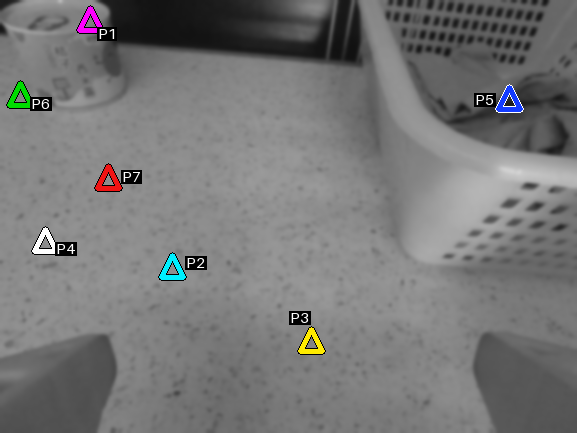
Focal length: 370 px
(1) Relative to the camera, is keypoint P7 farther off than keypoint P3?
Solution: Yes
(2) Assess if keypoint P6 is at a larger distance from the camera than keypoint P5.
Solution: Yes
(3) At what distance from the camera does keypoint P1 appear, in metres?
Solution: 0.279 m
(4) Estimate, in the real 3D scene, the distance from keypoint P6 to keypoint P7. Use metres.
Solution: 0.146 m
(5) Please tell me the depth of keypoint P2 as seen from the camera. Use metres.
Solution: 0.202 m
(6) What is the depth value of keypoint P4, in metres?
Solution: 0.207 m
